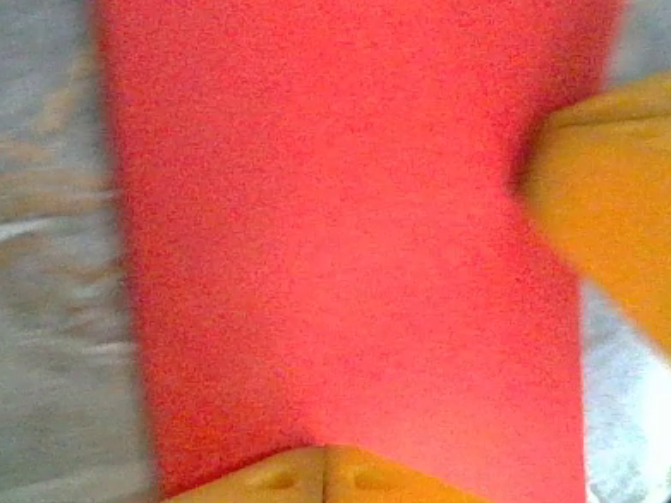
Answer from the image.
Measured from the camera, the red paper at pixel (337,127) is 77 mm away.
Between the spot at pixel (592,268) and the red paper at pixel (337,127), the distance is 52 mm.
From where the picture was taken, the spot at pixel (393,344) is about 102 mm away.
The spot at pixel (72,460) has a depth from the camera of 69 mm.
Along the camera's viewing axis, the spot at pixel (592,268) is 106 mm out.
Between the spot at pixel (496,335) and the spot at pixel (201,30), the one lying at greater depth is the spot at pixel (496,335).
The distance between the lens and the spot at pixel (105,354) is 66 mm.
